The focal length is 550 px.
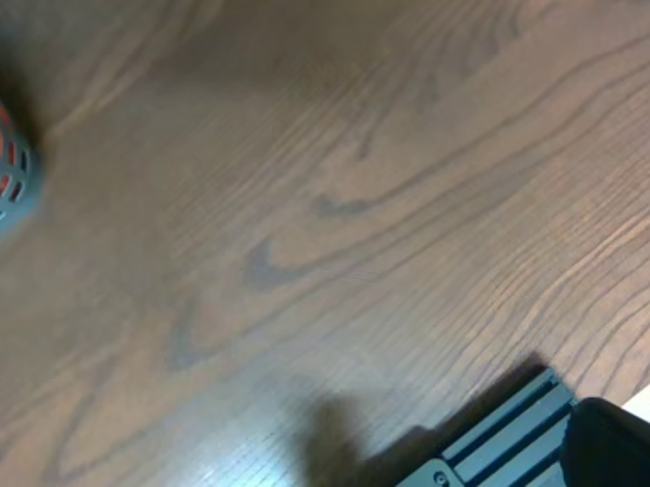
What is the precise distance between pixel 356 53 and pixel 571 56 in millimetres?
172

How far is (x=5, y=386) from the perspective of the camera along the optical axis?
1.414 ft

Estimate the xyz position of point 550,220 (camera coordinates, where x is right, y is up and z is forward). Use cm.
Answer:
(17.5, 1.8, 44.9)

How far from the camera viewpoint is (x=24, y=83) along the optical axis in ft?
1.516

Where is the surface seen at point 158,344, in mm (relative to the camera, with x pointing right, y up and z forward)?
(-137, -82, 436)

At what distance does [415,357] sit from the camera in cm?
43.7

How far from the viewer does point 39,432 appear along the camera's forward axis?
0.427 m

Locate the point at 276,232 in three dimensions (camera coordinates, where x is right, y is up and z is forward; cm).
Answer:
(-4.0, 0.9, 44.7)

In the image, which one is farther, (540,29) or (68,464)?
(540,29)

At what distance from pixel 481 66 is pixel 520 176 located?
0.096m

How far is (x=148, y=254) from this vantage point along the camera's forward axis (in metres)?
0.445

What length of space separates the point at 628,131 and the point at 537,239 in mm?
113

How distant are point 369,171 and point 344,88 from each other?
73mm

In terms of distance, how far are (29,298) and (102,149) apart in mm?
141

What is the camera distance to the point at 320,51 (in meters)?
0.465

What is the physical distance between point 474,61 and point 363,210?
0.503 feet

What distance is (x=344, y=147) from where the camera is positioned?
455 mm

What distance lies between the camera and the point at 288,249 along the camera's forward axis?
17.54 inches

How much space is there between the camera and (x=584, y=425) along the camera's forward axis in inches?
3.44

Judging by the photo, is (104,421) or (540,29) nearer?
(104,421)
